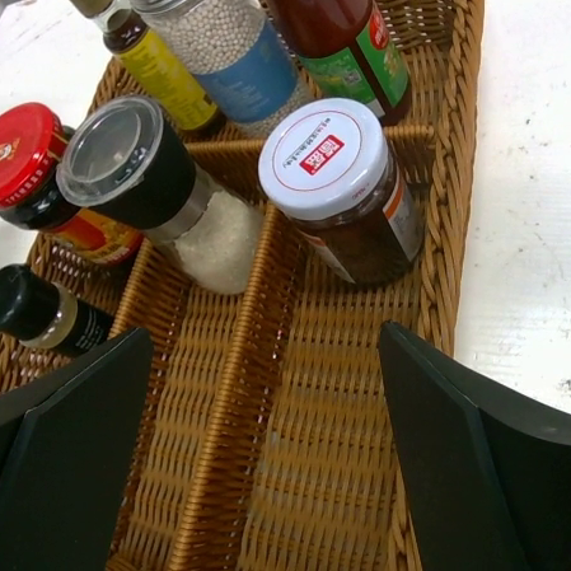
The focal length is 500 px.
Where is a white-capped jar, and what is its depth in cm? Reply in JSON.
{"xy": [331, 174], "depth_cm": 22.2}
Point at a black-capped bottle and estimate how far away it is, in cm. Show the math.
Position in the image: (22, 305)
Endpoints: (31, 348), (54, 284)
Span in the image = √((54 - 31)² + (348 - 284)²) = 68 px
Real span ≈ 3.9 cm
Depth = focal length · real span / span in the image = 500 · 3.9 / 68 = 28.7 cm
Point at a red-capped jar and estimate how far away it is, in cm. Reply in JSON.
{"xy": [8, 177], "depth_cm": 26.0}
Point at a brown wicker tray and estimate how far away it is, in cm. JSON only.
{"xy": [266, 464], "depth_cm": 28.2}
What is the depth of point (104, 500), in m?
0.109
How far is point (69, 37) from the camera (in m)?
0.593
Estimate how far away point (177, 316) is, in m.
0.343
